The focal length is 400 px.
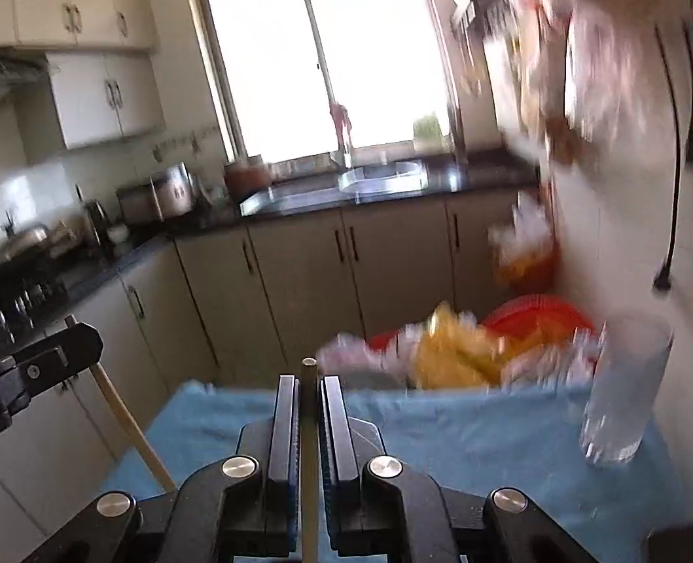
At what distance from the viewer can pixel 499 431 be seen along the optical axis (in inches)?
17.43

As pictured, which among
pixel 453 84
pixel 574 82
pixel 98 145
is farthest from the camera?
pixel 98 145

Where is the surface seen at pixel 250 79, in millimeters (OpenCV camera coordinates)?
(-481, -1065, 1875)

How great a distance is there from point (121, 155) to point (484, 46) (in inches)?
76.76

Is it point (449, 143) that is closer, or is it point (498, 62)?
point (498, 62)

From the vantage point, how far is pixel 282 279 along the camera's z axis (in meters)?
1.567

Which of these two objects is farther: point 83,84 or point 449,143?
point 449,143

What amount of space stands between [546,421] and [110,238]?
1.806 m

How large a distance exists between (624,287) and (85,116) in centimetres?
192.7

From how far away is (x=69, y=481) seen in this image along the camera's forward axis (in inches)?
35.08

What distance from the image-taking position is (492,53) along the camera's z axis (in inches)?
52.26

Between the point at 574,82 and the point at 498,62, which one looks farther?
the point at 498,62

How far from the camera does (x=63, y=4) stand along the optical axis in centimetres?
103.5

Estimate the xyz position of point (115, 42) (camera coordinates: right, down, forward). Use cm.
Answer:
(-103.0, -112.2, 138.3)

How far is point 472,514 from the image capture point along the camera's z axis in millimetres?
68

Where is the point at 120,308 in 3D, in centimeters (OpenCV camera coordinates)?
(-78.2, 9.6, 124.0)

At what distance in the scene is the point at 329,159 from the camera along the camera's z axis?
196.3cm

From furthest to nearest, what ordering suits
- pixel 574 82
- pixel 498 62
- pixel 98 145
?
pixel 98 145, pixel 498 62, pixel 574 82

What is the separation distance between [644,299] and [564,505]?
1.498 ft

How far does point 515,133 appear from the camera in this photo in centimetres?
141.2

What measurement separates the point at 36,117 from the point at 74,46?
344mm

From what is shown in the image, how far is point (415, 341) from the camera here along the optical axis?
2.898ft

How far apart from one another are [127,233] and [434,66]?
1.632 meters
